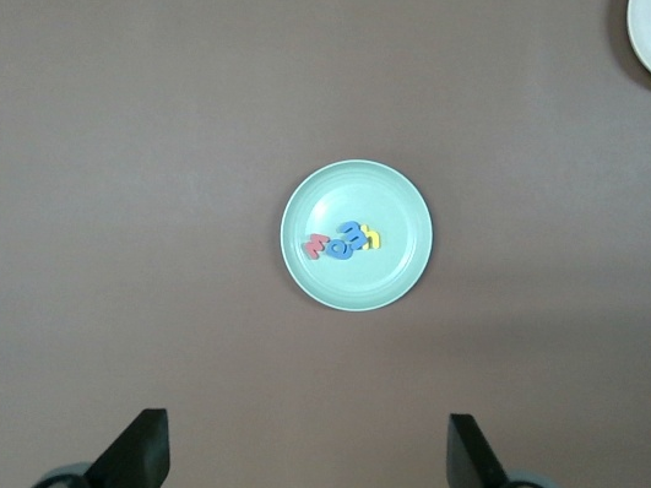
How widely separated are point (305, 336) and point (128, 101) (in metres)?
0.40

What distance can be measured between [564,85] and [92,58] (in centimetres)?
63.6

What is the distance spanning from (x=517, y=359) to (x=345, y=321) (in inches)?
9.85

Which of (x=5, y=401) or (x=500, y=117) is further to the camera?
(x=5, y=401)

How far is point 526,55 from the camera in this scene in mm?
632

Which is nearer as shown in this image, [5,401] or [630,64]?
[630,64]

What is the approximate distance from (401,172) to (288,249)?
0.607 ft

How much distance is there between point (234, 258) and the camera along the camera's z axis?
0.66 metres

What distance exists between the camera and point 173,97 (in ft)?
2.13

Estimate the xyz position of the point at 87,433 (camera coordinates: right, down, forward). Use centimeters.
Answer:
(-34.3, 27.4, 68.2)

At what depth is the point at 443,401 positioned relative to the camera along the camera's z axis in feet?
2.18

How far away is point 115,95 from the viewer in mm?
652

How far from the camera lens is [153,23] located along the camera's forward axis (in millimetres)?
645

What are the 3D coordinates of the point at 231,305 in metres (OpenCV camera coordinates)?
(-0.131, 0.087, 0.665)

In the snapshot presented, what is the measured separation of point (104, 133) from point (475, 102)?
1.650ft

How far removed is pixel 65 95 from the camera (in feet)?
2.15

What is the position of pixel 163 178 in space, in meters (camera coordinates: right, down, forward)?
(-0.221, -0.089, 0.657)

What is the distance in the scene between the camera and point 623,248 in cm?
64.3

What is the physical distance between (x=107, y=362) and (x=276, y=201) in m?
0.33

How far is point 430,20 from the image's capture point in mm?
633
